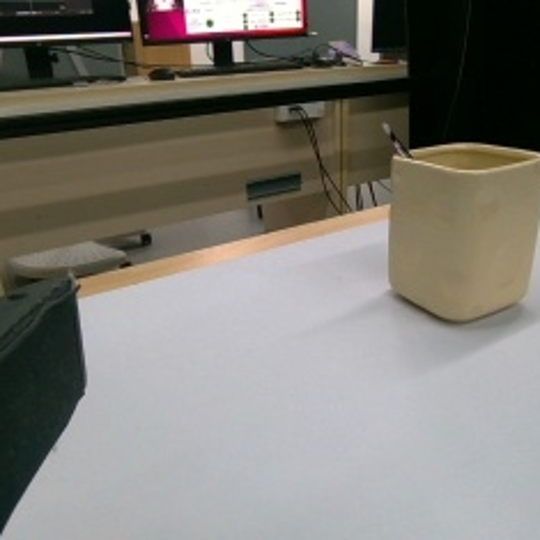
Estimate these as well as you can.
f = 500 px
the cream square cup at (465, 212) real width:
98 millimetres
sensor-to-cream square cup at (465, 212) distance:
311 millimetres
